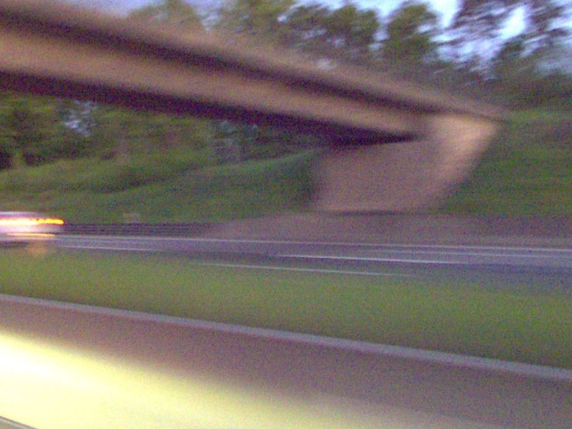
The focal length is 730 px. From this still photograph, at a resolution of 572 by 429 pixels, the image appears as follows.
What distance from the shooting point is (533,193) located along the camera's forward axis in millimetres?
29147

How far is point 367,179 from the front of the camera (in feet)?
111

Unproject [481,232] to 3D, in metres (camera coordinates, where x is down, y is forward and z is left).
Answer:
(0.68, 28.89, -7.66)

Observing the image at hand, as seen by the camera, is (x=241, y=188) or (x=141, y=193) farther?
(x=141, y=193)

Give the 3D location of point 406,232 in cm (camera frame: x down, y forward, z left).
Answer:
(72, 3093, -505)

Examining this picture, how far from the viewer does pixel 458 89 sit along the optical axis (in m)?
33.3

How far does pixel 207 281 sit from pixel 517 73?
223 ft

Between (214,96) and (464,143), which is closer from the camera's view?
(214,96)

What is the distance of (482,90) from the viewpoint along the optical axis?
35254mm

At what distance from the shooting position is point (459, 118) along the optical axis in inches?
1330

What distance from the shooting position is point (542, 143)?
32.7 metres

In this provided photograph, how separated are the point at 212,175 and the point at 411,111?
2066 centimetres

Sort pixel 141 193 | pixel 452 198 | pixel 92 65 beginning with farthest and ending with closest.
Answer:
pixel 141 193 > pixel 452 198 > pixel 92 65

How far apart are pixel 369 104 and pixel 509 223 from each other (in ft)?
23.2

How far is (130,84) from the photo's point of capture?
807 inches

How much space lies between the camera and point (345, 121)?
1130 inches

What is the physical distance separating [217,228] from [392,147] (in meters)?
10.3

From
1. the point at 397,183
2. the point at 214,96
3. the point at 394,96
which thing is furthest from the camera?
the point at 397,183

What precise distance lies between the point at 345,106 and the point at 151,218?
1911cm

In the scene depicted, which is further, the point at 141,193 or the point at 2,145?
the point at 2,145

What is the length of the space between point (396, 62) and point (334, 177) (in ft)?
25.0

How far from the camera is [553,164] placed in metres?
30.8

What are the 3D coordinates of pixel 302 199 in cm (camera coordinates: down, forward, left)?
(-73, 3732, -84)
